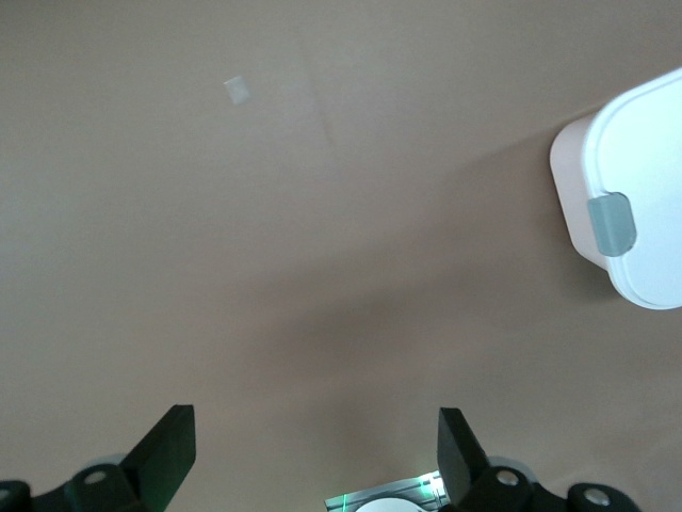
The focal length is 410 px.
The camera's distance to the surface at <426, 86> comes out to fifty-three centimetres.
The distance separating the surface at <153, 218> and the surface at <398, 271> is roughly thirty-five centimetres.
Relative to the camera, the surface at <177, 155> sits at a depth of fifty-five centimetres.
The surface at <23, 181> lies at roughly fifty-six centimetres from the camera.
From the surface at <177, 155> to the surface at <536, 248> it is fifty-one centimetres.
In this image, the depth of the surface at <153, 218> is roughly fifty-seven centimetres.
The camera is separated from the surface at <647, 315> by sixty-one centimetres.
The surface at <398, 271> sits fifty-nine centimetres from the camera.
